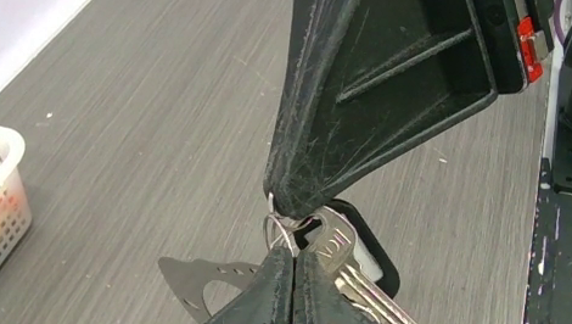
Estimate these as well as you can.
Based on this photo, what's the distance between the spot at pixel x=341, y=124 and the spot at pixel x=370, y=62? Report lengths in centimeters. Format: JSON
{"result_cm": 2.0}
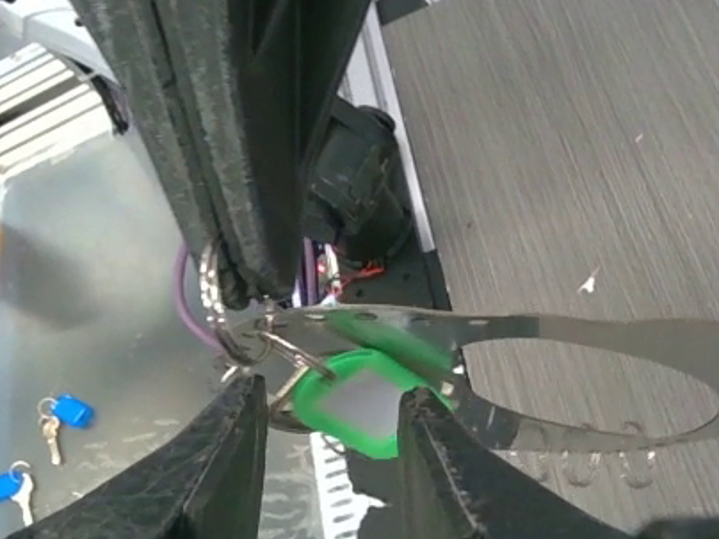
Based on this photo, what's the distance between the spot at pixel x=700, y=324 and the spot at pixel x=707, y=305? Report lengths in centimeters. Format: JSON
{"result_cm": 1.6}
